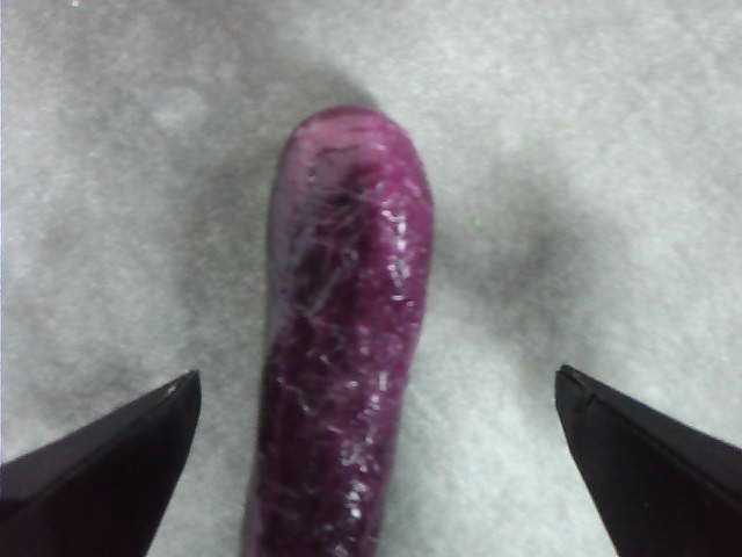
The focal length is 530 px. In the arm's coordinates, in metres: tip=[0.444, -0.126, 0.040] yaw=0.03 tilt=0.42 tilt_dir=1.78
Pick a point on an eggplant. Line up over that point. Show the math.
Eggplant: at (342, 349)
Spot straight below the gripper: (379, 385)
Error right in the picture ~ -0.007 m
Error up in the picture ~ 0.010 m
Picture right, in the arm's axes = (cos(yaw), sin(yaw)) = (cos(0.03), sin(0.03)) = (1.000, 0.030)
Picture up, in the arm's axes = (-sin(yaw), cos(yaw)) = (-0.030, 1.000)
Move = error right * picture right + error up * picture up = -0.007 * (1.000, 0.030) + 0.010 * (-0.030, 1.000) = (-0.007, 0.010) m
Goal = tip + move = (0.444, -0.126) + (-0.007, 0.010) = (0.437, -0.116) m
Distance to move = sqrt((-0.007)**2 + 0.010**2) = 0.012 m
Lined up to begin with (within 0.02 m)? 0.012 < 0.02, so yes
